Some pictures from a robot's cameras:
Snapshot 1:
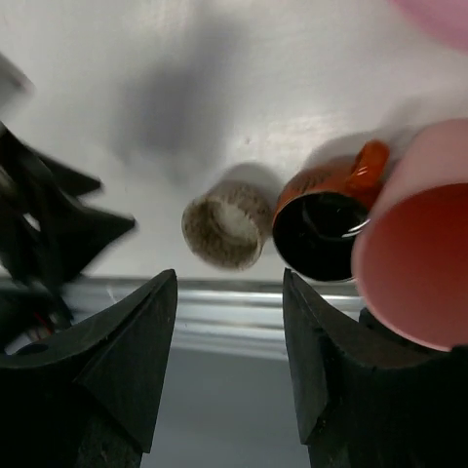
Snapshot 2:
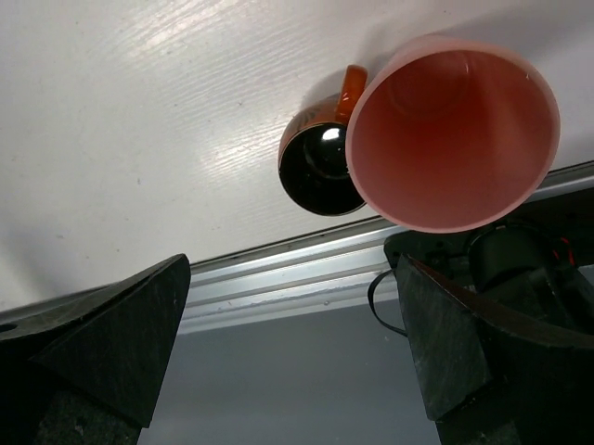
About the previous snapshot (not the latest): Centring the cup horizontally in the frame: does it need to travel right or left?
left
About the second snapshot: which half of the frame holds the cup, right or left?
right
